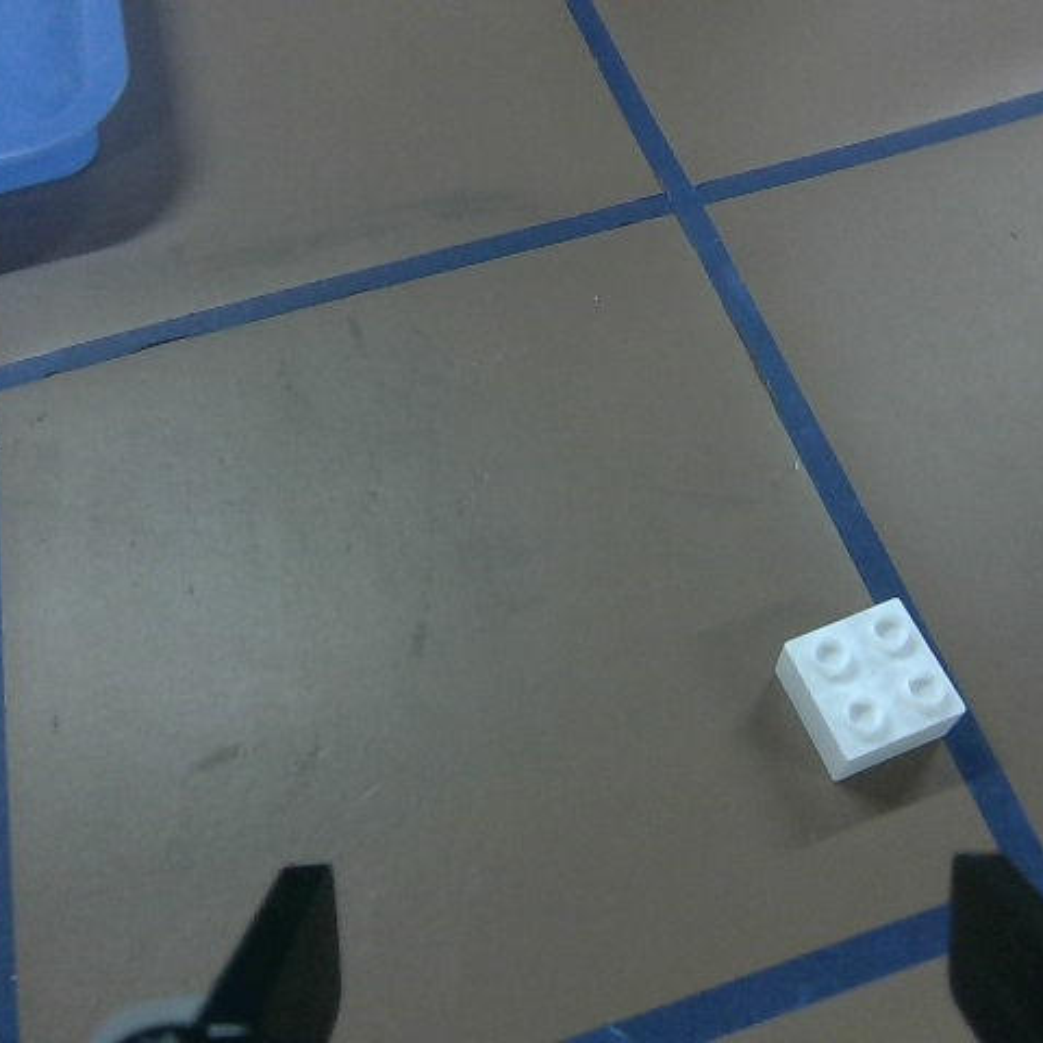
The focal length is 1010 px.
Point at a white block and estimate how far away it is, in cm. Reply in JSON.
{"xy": [870, 689], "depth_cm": 24.0}
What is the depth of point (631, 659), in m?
0.27
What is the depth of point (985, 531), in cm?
28.2
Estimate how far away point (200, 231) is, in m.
0.35
